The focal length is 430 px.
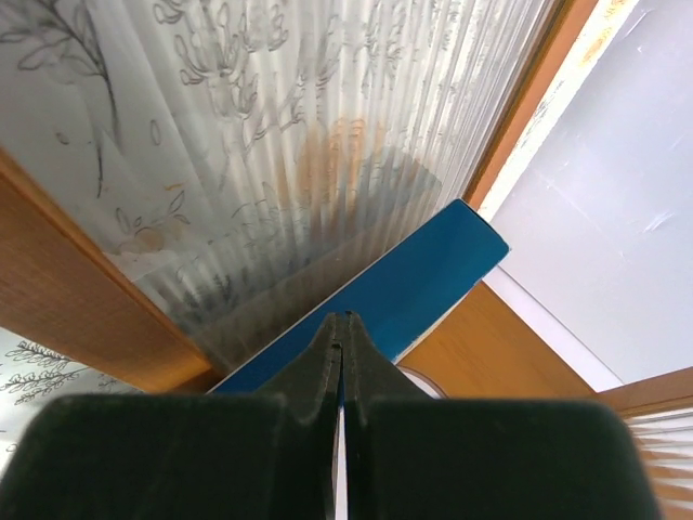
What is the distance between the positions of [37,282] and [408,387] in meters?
0.068

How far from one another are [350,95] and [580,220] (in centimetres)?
31.2

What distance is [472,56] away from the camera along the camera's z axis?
0.507 ft

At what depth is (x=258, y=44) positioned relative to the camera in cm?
9.1

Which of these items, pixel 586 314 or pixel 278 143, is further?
pixel 586 314

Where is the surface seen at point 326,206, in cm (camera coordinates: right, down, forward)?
(-0.8, -2.3, 16.9)

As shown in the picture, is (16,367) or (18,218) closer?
(18,218)

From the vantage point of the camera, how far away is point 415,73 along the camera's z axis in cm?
13.9

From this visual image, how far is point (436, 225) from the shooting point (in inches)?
6.80

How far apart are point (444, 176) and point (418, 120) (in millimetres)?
74

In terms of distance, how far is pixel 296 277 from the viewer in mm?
203

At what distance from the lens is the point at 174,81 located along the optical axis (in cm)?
8.4

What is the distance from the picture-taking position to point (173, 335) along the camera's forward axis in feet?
0.368

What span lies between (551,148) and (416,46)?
264 mm

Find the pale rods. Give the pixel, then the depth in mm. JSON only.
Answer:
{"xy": [217, 141], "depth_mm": 104}

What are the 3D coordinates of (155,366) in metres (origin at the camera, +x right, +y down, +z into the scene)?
(-0.054, 0.029, 0.119)

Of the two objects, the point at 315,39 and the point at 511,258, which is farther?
the point at 511,258

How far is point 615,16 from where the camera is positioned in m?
0.230
